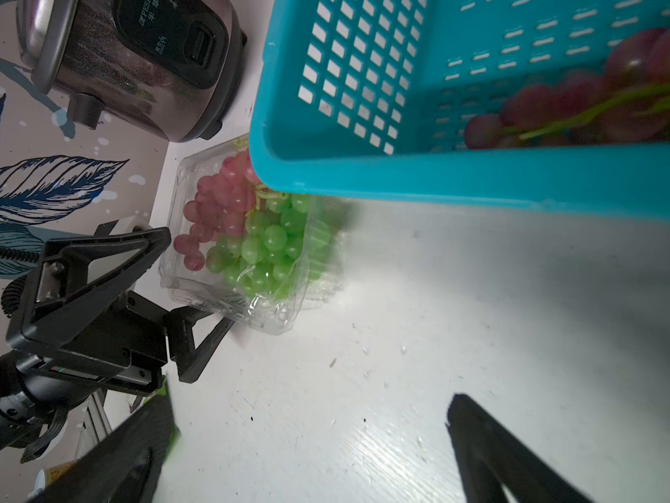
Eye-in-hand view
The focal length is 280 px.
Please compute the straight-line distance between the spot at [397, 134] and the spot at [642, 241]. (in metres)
I'd say 0.127 metres.
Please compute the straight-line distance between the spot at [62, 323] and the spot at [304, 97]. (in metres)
I'd say 0.172 metres.
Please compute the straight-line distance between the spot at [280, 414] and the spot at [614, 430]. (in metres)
I'd say 0.201 metres.
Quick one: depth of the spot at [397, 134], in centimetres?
It's 19.1 centimetres away.
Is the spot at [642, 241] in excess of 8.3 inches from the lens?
nope
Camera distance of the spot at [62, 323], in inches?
The camera is 5.5 inches from the spot at [62, 323].
